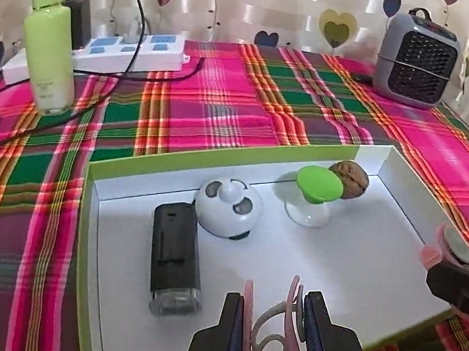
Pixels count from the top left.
Input: I need to know which is nearer the camera, the black case or the green bottle.
(A) the green bottle
(B) the black case
Output: (B) the black case
Input: What is the direct line distance between the black case @ (175,262) and the power strip @ (128,49)?
(A) 19cm
(B) 78cm
(C) 31cm
(D) 49cm
Output: (C) 31cm
Input: Before I pick it up, is the black case wider than 5cm?
(A) No
(B) Yes
Output: (A) No
Input: how far away is the grey heater @ (420,59) from the walnut @ (350,179)
(A) 59cm
(B) 27cm
(C) 40cm
(D) 18cm
Output: (B) 27cm
